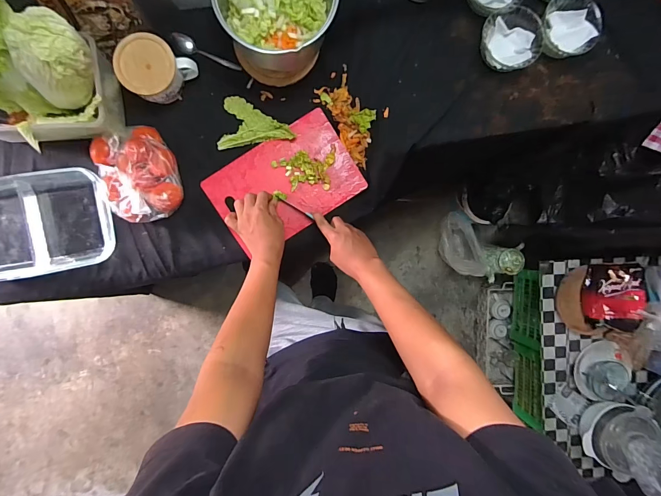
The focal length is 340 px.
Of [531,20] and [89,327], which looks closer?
[531,20]

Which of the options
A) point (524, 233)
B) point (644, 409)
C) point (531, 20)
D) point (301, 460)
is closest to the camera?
point (301, 460)

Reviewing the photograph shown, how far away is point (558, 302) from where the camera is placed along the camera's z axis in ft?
3.506

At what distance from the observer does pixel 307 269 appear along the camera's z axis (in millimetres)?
1397

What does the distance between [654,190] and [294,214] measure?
0.796 m

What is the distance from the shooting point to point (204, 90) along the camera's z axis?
0.652 m

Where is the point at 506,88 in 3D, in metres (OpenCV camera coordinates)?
(0.340, -0.308, 0.658)

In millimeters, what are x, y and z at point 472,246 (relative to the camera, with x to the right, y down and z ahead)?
(573, -8, 1370)

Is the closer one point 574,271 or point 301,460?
point 301,460

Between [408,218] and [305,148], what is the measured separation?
881mm

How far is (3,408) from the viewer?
1.316 m

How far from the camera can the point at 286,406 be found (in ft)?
1.214

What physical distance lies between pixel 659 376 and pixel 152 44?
1.646 metres

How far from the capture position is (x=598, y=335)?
1.100 metres

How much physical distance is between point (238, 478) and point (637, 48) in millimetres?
1053

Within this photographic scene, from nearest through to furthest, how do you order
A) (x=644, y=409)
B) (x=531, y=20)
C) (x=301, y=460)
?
(x=301, y=460), (x=531, y=20), (x=644, y=409)

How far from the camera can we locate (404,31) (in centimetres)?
64.3

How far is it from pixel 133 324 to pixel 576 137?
162.8 cm

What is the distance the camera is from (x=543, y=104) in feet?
2.187

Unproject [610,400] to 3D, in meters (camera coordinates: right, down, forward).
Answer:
(0.866, 0.471, 1.053)

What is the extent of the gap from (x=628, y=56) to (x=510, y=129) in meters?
0.354

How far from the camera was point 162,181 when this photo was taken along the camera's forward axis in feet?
2.031

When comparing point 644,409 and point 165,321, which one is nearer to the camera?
point 644,409
